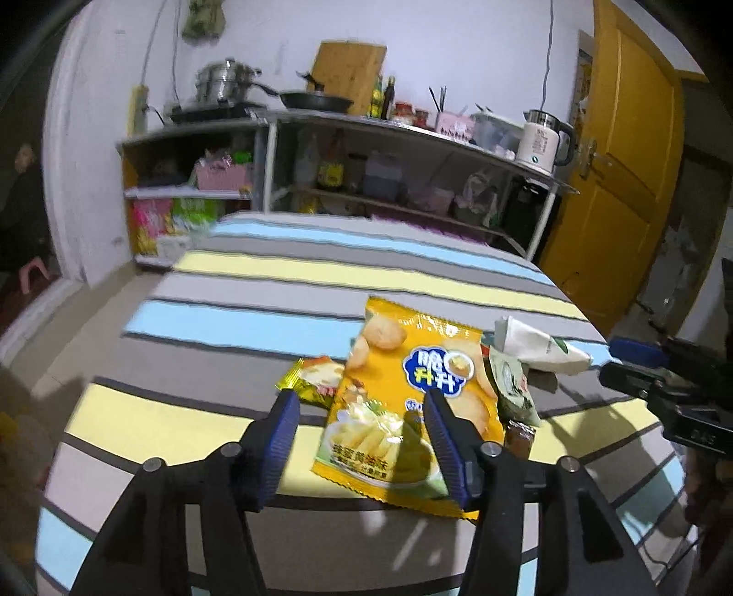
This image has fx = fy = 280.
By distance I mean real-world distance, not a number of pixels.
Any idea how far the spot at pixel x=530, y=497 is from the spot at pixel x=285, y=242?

approximately 35.2 cm

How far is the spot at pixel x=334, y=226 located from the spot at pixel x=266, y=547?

approximately 39.7 cm

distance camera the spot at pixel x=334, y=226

approximately 40.5 cm

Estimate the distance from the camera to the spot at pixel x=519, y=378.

approximately 20.0 cm

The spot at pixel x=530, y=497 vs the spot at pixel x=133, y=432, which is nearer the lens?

the spot at pixel x=530, y=497

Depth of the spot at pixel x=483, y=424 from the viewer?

approximately 14.2 cm

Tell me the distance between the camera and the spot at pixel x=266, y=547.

approximately 9.3 cm

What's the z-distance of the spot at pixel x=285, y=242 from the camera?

approximately 34.0 cm

